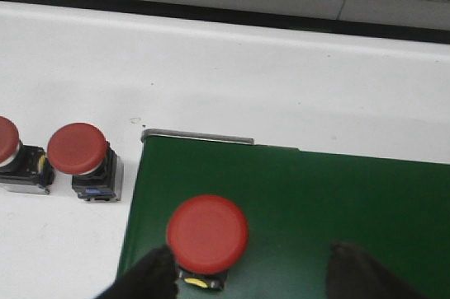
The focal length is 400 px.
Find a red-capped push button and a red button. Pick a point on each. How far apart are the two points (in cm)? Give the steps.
Red-capped push button: at (2, 139), depth ~ 27.3 cm
Red button: at (208, 226), depth ~ 20.9 cm
Difference across the image ~ 15.2 cm
Depth difference = 27.3 - 20.9 = 6.4 cm
Distance = sqrt(difference across the image**2 + depth difference**2) = sqrt(15.2**2 + 6.4**2) = 16.5 cm
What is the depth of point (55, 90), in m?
0.369
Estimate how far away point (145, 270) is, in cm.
10.0
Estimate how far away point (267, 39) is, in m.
0.403
